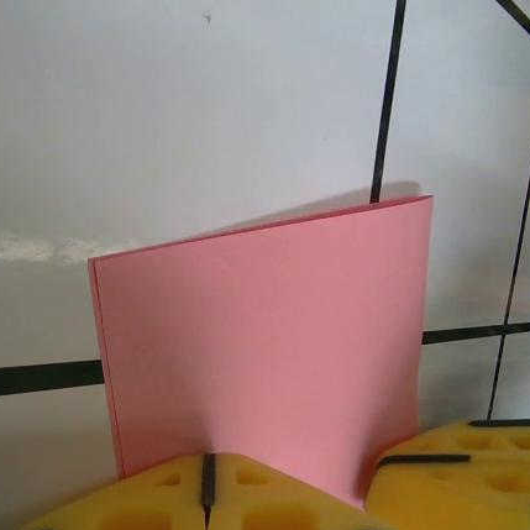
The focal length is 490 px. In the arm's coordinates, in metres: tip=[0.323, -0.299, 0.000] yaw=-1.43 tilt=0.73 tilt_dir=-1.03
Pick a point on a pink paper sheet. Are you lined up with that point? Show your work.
Pink paper sheet: pixel (263, 342)
Where the gripper would land, going straight down: (206, 477)
Error right in the picture: about 0.011 m
Error up in the picture: about 0.026 m
Picture right, in the arm's axes = (cos(yaw), sin(yaw)) = (cos(-1.43), sin(-1.43)) = (0.140, -0.990)
Picture up, in the arm's axes = (-sin(yaw), cos(yaw)) = (0.990, 0.140)
Move = error right * picture right + error up * picture up = 0.011 * (0.140, -0.990) + 0.026 * (0.990, 0.140) = (0.027, -0.007) m
Goal = tip + move = (0.323, -0.299) + (0.027, -0.007) = (0.350, -0.306) m
Distance to move = sqrt(0.027^2 + (-0.007)^2) = 0.028 m
Lined up (within 0.02 m)? 0.028 >= 0.02, so no
